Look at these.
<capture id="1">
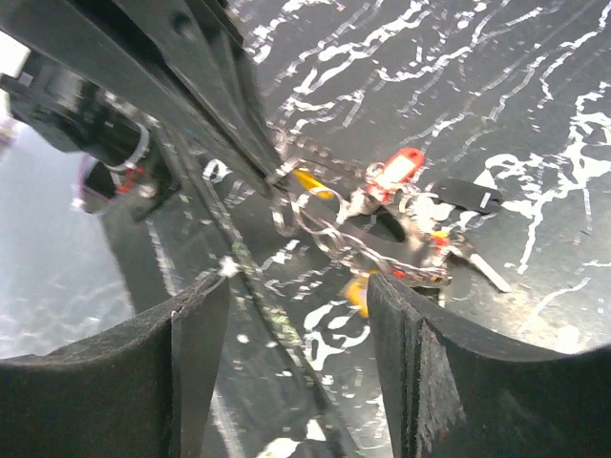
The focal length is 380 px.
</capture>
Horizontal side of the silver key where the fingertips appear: left
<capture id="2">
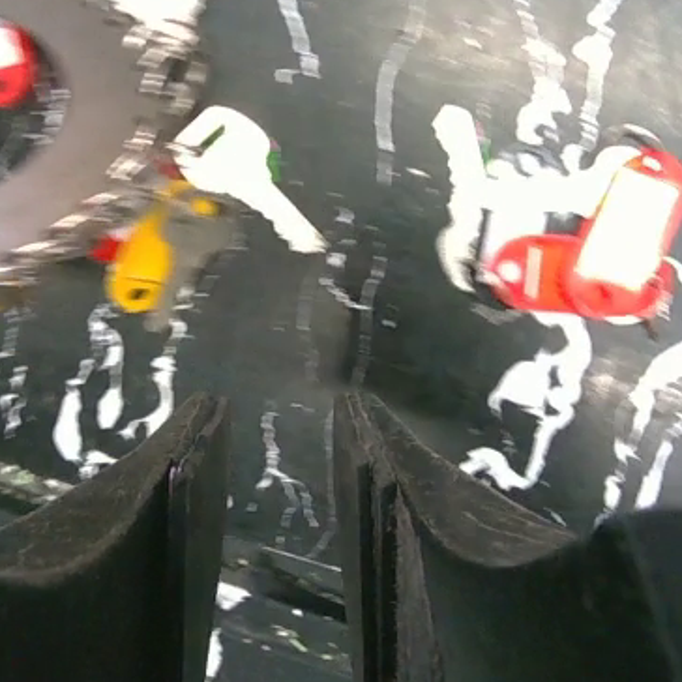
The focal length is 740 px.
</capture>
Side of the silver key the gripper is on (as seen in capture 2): right
